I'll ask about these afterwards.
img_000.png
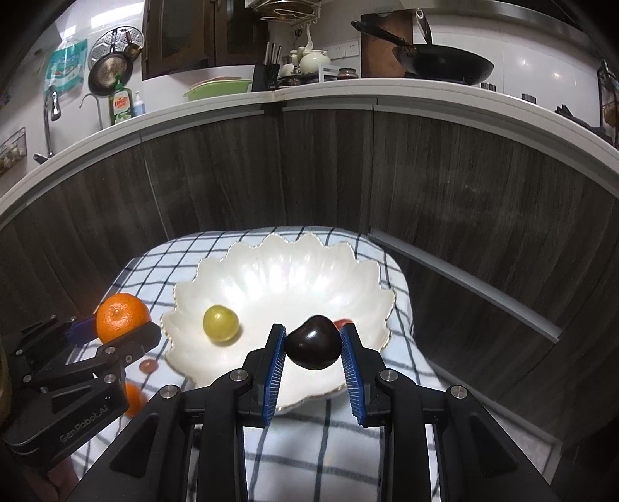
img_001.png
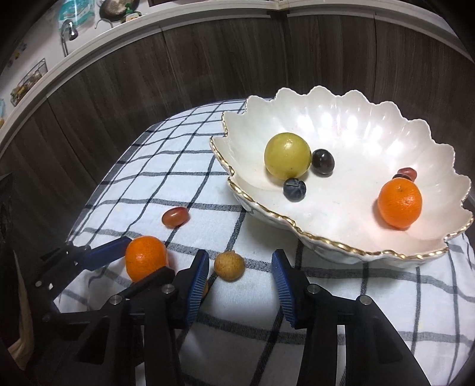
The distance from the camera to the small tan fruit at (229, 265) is 126 millimetres.
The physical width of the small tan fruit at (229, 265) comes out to 24 millimetres.
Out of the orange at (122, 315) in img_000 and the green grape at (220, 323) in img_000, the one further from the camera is the green grape.
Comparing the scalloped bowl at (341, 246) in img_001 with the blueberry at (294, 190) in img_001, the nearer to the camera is the scalloped bowl.
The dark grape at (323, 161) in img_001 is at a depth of 171 millimetres.
